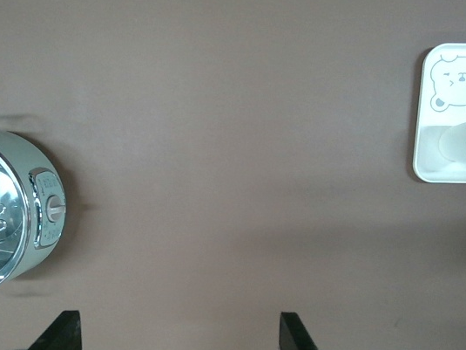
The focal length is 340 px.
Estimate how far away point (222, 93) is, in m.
0.564
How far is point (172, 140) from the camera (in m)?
0.576
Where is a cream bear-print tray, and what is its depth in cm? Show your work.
Location: (445, 154)
Edge pixels: (445, 44), (445, 181)
Apparent size = 181 - 44 = 137 px
True size ≈ 22.2 cm
Distance = focal length * true size / apparent size = 340 * 22.2 / 137 = 55.1 cm
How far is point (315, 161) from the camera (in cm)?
57.3
